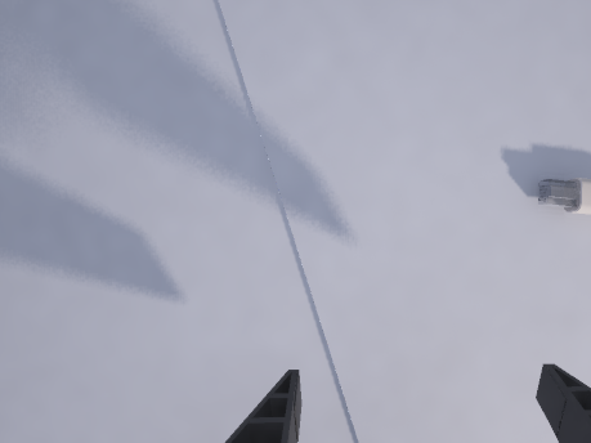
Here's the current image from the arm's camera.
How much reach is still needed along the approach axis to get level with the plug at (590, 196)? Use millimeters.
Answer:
65 millimeters
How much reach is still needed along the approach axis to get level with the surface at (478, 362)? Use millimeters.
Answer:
34 millimeters
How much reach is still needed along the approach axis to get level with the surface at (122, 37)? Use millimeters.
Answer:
78 millimeters
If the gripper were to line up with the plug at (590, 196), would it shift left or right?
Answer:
right
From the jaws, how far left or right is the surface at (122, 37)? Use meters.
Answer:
0.12 meters left
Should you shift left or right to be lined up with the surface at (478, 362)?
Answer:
right
